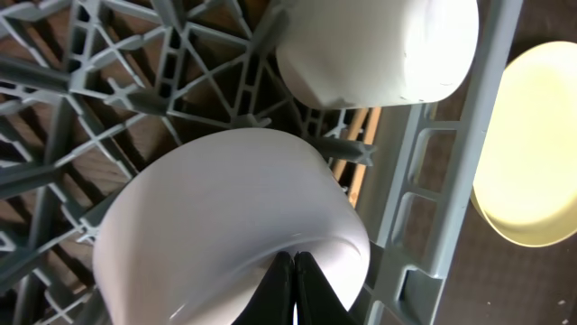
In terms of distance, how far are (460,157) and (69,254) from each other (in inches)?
9.67

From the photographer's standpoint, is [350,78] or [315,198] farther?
[350,78]

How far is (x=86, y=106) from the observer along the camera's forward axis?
17.8 centimetres

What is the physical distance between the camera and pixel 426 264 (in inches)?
5.98

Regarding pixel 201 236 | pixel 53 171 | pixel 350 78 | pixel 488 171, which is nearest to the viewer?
pixel 201 236

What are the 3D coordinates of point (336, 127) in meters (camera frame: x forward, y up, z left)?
(0.213, 0.026, -0.034)

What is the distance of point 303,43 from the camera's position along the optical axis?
0.520 ft

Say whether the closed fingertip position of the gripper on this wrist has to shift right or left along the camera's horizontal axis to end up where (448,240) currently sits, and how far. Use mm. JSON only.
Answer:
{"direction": "right", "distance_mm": 81}

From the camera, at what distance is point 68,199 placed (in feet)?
0.605

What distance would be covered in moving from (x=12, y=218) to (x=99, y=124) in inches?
3.11

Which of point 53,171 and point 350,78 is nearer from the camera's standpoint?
point 350,78

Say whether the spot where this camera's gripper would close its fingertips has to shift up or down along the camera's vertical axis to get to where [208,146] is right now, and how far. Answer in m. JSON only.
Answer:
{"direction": "up", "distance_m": 0.039}

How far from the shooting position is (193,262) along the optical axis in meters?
0.087

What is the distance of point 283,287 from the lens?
7.0cm

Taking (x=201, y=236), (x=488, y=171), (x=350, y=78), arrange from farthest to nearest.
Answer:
(x=488, y=171) → (x=350, y=78) → (x=201, y=236)

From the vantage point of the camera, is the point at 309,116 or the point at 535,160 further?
the point at 535,160

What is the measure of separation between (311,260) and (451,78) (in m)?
0.108

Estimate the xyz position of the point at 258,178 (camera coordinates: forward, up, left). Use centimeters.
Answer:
(10.0, -0.5, 1.1)

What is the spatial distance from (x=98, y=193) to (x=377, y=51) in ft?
0.621

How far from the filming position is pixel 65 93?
0.167 metres

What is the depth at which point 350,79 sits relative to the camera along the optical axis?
0.476ft

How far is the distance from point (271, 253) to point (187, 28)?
0.510 feet

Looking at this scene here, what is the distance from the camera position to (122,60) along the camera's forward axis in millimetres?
174

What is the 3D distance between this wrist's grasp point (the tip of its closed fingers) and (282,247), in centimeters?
0.7

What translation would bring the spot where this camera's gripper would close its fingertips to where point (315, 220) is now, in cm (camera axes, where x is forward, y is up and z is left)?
(0.3, 1.4, -0.9)

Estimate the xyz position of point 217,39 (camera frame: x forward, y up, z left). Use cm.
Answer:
(19.0, 8.1, 4.7)

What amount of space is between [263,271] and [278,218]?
1.7 centimetres
